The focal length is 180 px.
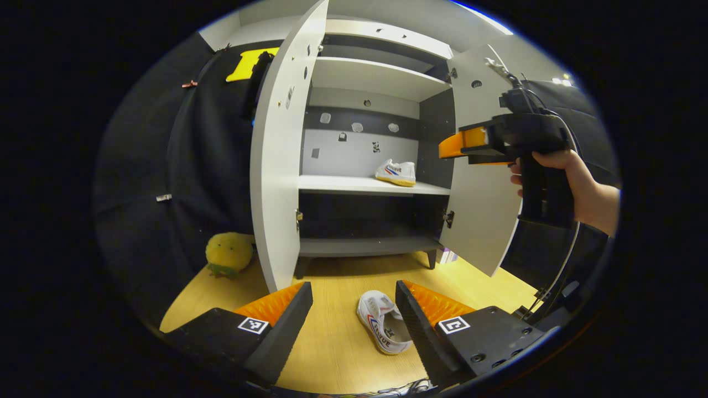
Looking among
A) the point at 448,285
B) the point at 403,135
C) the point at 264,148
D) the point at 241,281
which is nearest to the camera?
the point at 264,148

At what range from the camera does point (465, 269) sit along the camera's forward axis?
565 mm

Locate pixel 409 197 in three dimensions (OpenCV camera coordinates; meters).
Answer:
(0.257, -0.025, 0.775)

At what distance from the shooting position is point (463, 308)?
0.08m

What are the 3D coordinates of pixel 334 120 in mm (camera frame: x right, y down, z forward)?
(-73, -371, 641)

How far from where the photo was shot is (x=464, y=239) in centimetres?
43.0

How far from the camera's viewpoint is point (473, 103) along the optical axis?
0.35 m

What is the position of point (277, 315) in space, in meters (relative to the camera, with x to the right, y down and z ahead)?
(-0.048, 0.083, 0.084)

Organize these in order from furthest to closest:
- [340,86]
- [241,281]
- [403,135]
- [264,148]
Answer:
1. [403,135]
2. [340,86]
3. [241,281]
4. [264,148]

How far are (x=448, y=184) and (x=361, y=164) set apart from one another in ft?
1.17

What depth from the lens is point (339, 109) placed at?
62.9cm

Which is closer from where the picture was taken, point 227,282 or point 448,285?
point 227,282

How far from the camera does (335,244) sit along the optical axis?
20.47 inches

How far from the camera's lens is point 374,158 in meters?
0.71

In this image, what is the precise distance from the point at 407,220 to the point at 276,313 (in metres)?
0.74

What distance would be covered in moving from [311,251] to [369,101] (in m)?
0.69

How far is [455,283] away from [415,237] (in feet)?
0.84

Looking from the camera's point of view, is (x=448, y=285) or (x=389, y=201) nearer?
(x=448, y=285)

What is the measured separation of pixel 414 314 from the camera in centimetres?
8.7

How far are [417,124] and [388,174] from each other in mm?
388

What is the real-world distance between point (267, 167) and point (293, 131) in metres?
0.15

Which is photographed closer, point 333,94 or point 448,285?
point 448,285

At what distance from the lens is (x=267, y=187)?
0.635ft
